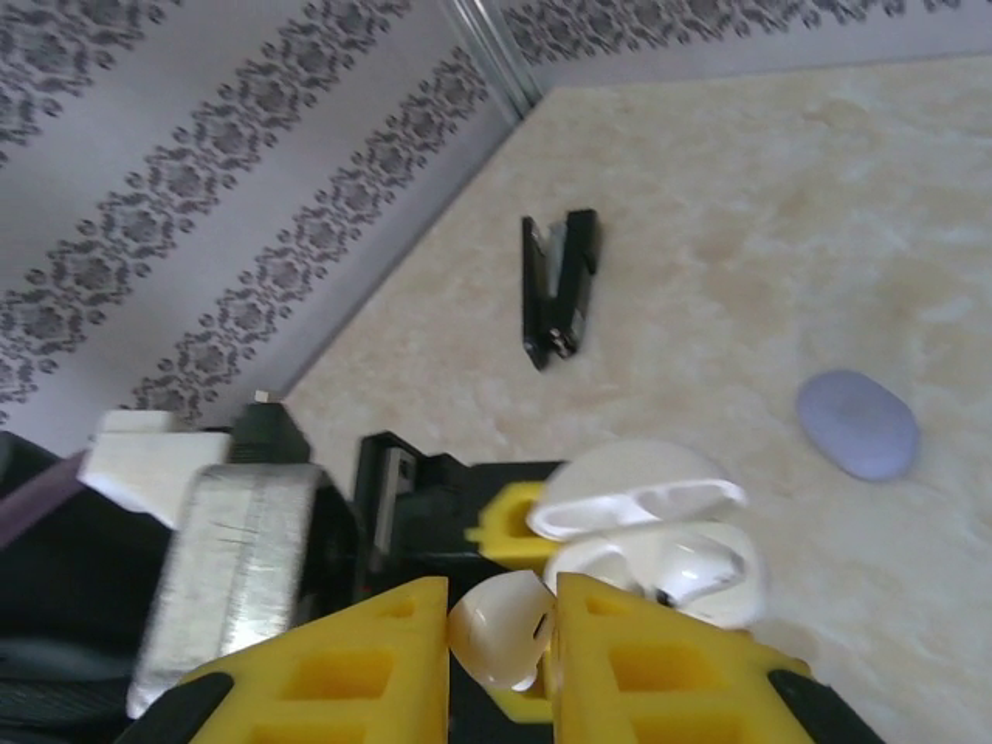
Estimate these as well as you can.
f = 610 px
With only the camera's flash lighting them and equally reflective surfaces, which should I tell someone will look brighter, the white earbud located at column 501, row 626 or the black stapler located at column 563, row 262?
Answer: the white earbud
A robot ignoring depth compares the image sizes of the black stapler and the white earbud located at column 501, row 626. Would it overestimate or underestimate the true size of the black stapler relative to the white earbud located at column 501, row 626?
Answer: underestimate
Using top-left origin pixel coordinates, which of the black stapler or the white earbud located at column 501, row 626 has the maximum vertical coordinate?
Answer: the white earbud
